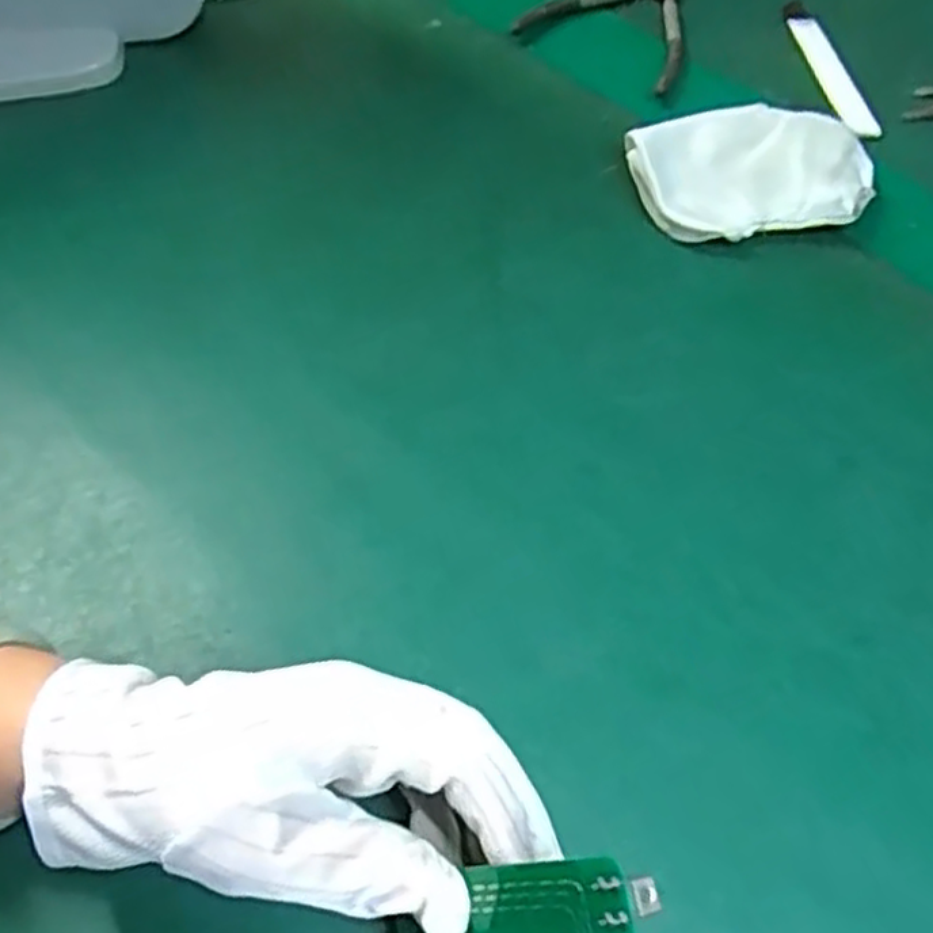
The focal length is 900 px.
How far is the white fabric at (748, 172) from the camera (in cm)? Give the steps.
Edge pixels: (636, 190), (867, 153)
Actual span: about 13.1 cm
Span in the image = sqrt((867 - 636)^2 + (190 - 153)^2) = 234 px
Depth = focal length * actual span / span in the image = 900 * 13.1 / 234 = 50.4 cm
